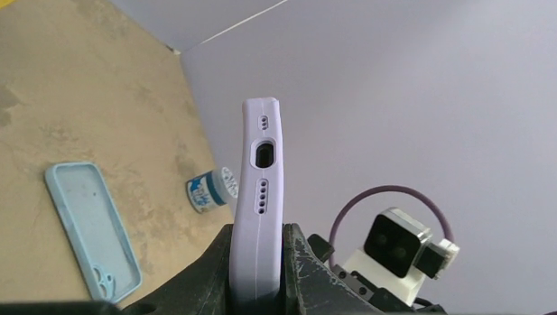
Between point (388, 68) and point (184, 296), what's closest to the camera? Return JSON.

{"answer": "point (184, 296)"}

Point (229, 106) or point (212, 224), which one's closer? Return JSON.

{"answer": "point (212, 224)"}

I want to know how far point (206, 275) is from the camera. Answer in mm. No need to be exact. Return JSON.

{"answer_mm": 91}

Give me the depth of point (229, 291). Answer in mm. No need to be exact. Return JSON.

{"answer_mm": 82}

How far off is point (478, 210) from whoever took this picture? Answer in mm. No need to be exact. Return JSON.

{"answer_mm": 722}

